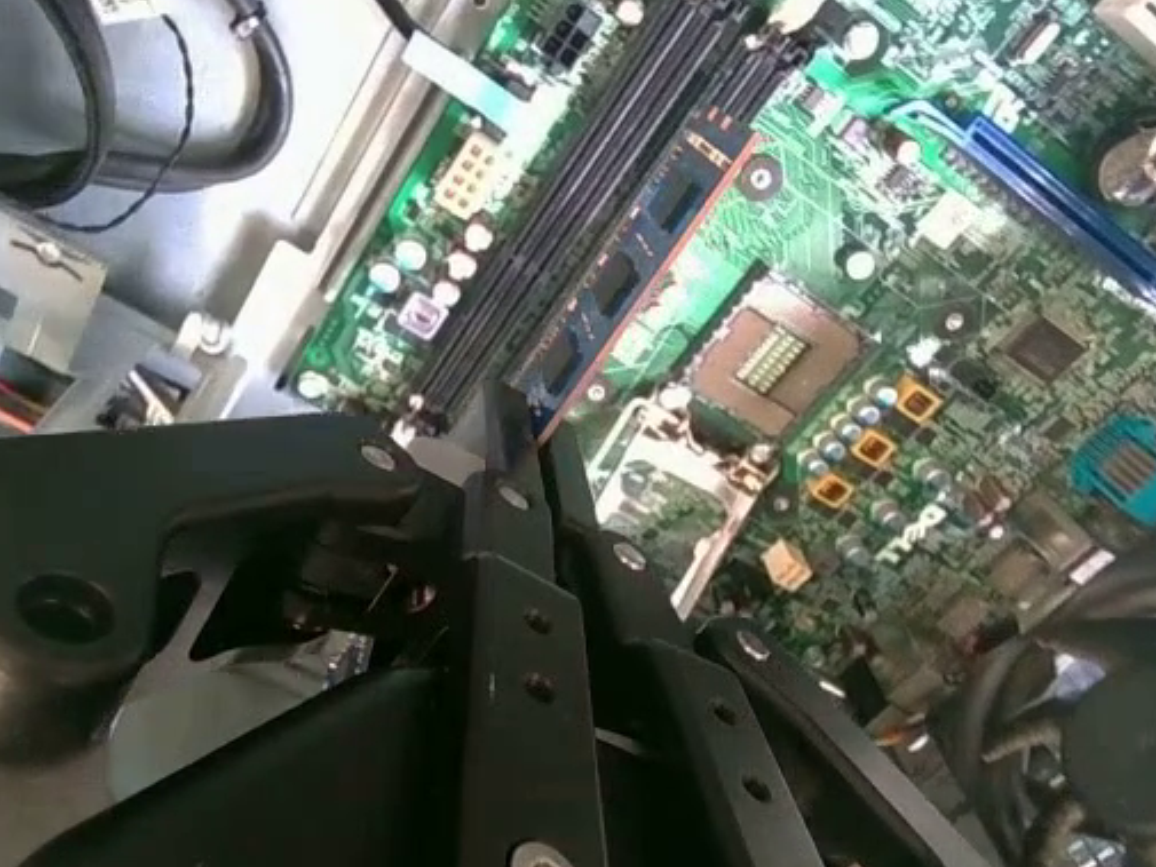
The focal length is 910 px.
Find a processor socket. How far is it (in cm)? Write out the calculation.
Pixel: (772, 360)
Opposite edges: (729, 416), (817, 307)
Apparent span = √((817 - 729)² + (416 - 307)²) = 140 px
True span ≈ 4.0 cm
Distance from the camera = focal length × true span / apparent span = 910 × 4.0 / 140 = 26.0 cm
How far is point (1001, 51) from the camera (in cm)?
22.4
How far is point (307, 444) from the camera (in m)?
0.11
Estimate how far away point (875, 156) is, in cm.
23.8
